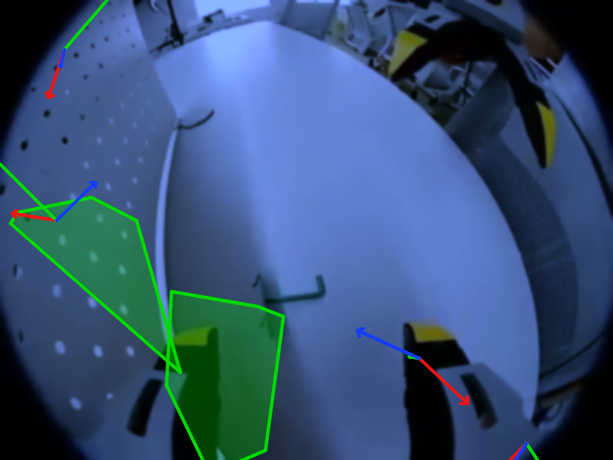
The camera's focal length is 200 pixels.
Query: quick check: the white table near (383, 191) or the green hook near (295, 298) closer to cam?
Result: the green hook
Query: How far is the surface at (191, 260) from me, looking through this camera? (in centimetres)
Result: about 14.1 centimetres
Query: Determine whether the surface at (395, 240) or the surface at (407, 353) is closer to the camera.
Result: the surface at (407, 353)
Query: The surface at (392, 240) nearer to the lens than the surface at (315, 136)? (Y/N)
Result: Y
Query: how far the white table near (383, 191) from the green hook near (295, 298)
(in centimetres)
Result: about 11.4 centimetres
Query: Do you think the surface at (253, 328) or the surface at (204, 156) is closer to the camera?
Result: the surface at (253, 328)
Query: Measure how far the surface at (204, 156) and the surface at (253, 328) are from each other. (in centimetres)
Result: about 17.8 centimetres
